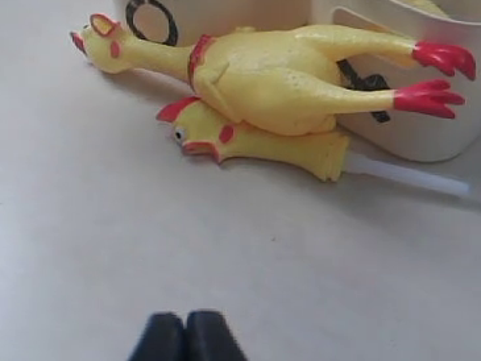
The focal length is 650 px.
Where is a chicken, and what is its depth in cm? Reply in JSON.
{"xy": [270, 81], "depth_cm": 48.7}
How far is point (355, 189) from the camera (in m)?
0.528
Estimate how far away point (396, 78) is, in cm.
49.8
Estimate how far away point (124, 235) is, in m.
0.500
